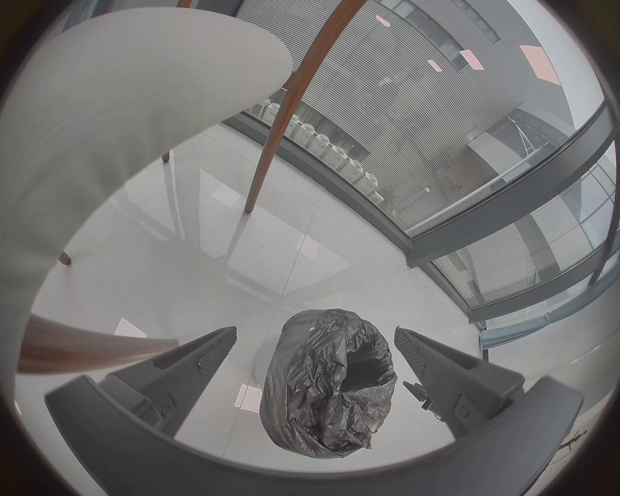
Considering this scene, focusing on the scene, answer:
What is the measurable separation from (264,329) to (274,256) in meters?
0.212

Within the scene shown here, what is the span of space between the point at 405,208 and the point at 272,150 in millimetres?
788

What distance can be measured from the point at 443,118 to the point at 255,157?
78.2 cm

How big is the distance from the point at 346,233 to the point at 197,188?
1.955 ft

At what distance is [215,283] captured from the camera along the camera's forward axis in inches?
15.08

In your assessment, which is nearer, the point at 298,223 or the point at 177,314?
the point at 177,314

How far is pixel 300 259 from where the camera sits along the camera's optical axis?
21.60 inches

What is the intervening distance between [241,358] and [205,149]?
27.39 inches

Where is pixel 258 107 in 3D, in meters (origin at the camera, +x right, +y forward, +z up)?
(-0.237, 0.607, 0.650)

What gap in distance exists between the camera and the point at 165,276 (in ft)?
1.050

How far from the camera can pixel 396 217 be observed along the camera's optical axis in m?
0.895

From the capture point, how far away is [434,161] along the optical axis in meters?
0.586

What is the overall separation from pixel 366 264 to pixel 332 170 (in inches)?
19.17

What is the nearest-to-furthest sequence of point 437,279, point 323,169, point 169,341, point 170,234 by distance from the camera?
1. point 169,341
2. point 170,234
3. point 323,169
4. point 437,279

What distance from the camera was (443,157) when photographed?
55.6 cm

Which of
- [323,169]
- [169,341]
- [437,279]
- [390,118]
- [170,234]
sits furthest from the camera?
[437,279]

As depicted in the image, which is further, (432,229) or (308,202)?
(432,229)

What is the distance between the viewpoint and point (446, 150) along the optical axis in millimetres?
528

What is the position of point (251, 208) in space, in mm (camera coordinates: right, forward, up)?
(-180, 491, 124)

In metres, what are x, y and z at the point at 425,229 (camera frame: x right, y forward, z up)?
(0.694, 0.886, 0.117)

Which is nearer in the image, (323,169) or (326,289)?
(326,289)

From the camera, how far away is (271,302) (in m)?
0.441

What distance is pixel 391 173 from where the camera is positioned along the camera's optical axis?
0.709 meters
